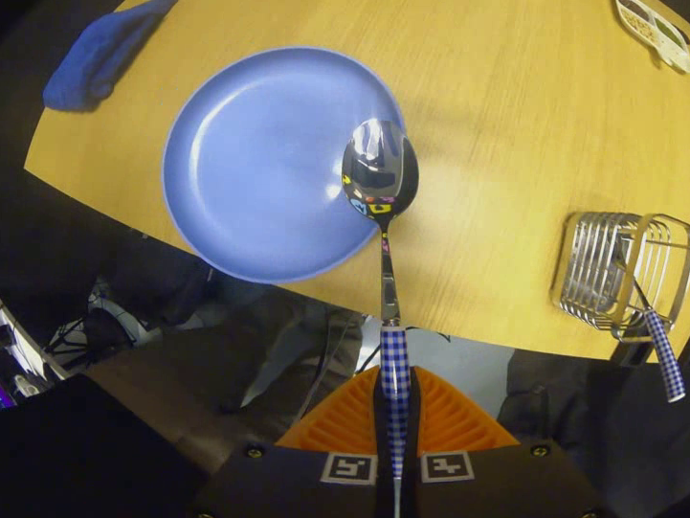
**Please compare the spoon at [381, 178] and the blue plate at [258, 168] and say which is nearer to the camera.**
The spoon

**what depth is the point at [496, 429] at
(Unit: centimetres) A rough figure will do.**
8 centimetres

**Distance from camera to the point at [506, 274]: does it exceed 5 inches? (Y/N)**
Y

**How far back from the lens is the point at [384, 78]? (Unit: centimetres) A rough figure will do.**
22 centimetres

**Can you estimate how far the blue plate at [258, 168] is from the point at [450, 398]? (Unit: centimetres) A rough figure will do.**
23 centimetres

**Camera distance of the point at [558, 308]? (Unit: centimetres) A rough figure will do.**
24 centimetres

